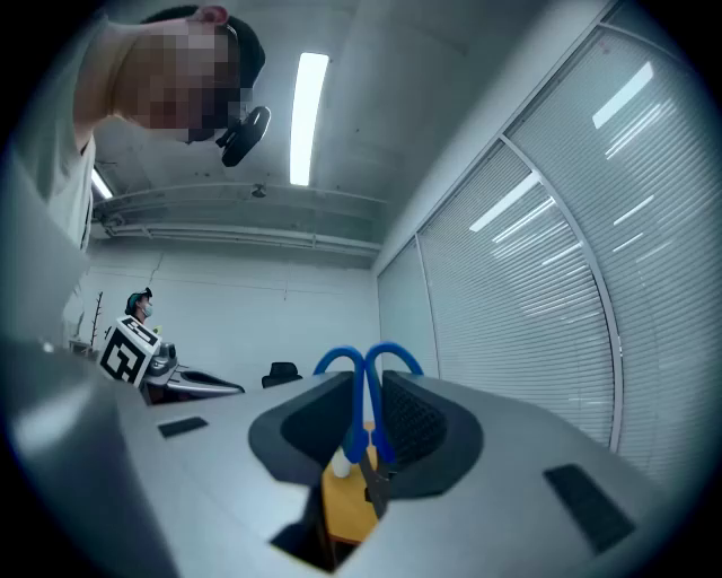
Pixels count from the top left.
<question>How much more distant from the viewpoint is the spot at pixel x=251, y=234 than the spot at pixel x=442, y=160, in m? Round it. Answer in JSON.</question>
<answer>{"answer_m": 0.8}</answer>
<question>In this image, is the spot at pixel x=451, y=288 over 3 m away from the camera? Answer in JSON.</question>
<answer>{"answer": false}</answer>
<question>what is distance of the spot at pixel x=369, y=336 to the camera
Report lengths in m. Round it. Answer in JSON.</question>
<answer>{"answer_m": 2.5}</answer>
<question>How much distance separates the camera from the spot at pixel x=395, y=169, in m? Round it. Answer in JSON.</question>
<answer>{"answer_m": 2.2}</answer>
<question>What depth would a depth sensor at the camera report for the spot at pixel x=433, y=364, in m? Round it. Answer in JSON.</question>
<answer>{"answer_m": 1.2}</answer>
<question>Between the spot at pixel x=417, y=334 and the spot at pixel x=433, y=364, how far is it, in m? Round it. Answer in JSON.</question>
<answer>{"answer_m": 0.3}</answer>
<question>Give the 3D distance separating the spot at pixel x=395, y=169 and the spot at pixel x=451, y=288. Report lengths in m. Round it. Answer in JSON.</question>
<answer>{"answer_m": 2.0}</answer>
